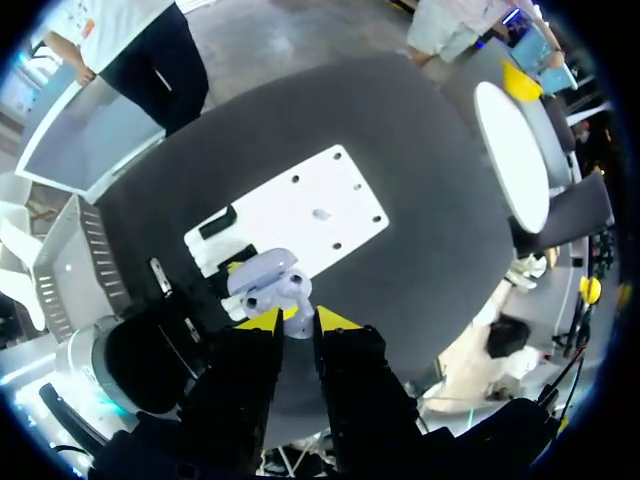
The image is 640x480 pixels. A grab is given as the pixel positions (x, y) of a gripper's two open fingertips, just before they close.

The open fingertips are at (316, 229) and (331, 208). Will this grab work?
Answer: Yes

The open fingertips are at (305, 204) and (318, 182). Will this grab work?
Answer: No

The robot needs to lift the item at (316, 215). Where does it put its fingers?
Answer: [[314, 225], [327, 207]]

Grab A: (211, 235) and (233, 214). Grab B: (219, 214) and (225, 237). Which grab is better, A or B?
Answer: B

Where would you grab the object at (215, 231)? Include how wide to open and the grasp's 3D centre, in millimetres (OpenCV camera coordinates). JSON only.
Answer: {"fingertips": [[215, 213], [229, 236]], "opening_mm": 42, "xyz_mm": [-127, -12, 298]}

